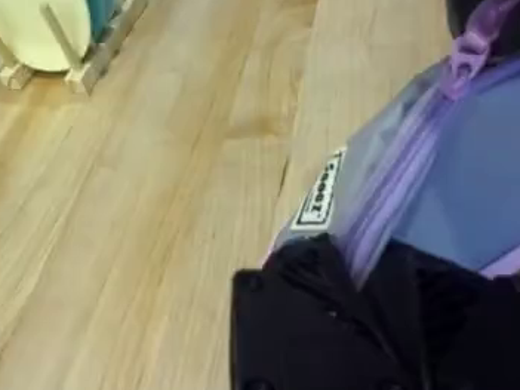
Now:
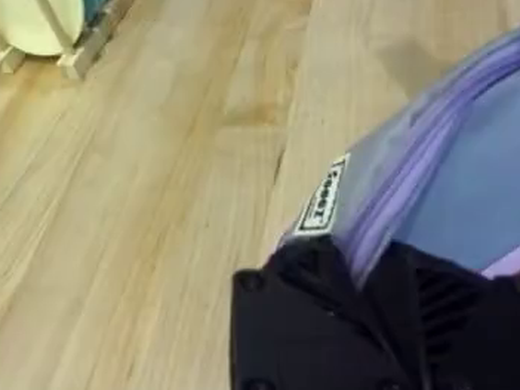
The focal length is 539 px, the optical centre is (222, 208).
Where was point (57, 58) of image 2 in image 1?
[64, 74]
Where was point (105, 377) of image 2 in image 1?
[115, 388]
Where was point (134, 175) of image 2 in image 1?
[141, 188]
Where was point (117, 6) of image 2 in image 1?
[123, 21]
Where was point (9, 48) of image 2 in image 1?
[18, 64]
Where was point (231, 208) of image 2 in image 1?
[237, 218]
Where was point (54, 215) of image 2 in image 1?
[62, 228]
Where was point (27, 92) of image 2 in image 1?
[36, 108]
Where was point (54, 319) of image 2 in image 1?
[63, 331]
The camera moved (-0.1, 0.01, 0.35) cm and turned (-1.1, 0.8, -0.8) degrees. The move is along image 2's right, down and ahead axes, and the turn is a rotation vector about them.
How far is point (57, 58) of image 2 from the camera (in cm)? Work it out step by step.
Same point in image 1: (64, 74)
Lens distortion: small
With the camera's turn undone = (64, 74) rotated by (1.1, -0.8, 0.8) degrees = (57, 60)
Parallax in y = 60 − 58 = 2 px, too small to triangulate
Depth by eye ≈ 44.8 cm
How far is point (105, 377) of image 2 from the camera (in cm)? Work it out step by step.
Same point in image 1: (115, 388)
Lens distortion: small
With the camera's turn undone = (115, 388) rotated by (1.1, -0.8, 0.8) degrees = (105, 376)
Parallax in y = 376 − 377 = -1 px, too small to triangulate
Depth by eye ≈ 27.0 cm
